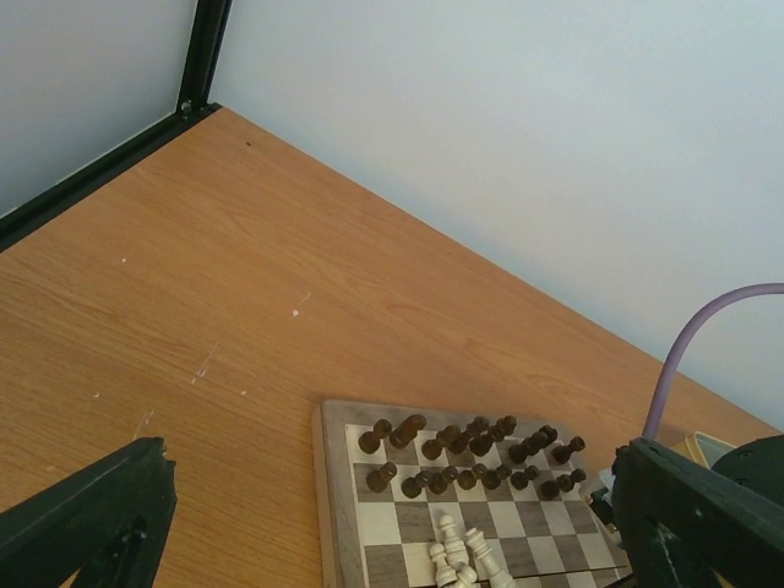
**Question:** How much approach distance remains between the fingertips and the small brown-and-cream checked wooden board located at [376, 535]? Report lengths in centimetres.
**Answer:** It's 16.5 cm.

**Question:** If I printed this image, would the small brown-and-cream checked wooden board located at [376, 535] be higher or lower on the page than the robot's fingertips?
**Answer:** The small brown-and-cream checked wooden board located at [376, 535] is lower in the image.

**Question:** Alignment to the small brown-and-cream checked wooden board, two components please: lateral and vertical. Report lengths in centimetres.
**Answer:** Move 1.1 cm to the left and 22.7 cm down.

